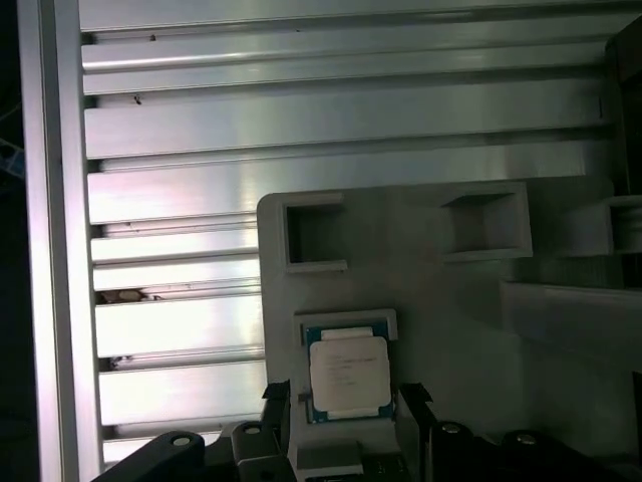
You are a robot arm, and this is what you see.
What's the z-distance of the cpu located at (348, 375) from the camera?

The depth is 21.5 cm.

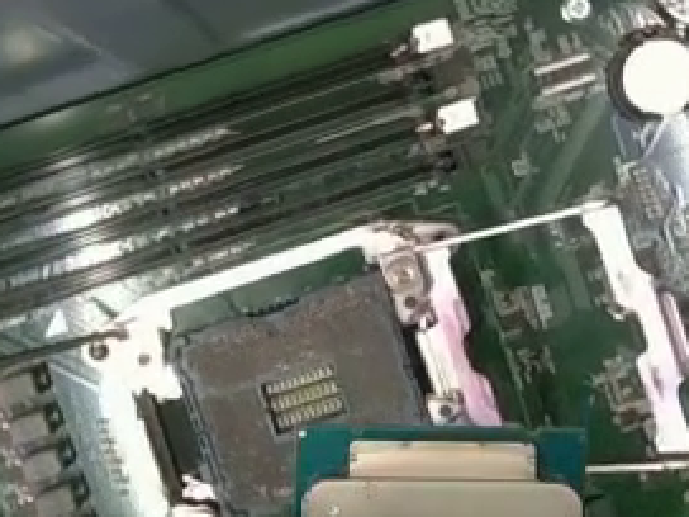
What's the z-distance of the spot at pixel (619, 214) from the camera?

The depth is 25.7 cm.

